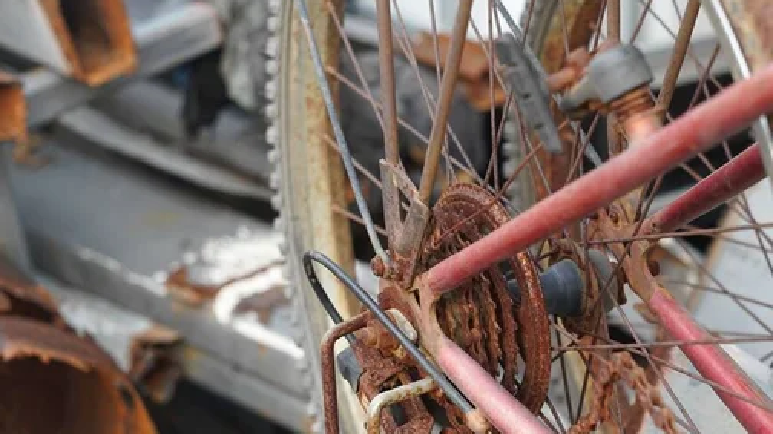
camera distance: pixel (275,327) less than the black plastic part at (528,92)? no
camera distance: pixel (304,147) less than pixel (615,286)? no
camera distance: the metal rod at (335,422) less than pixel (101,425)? yes
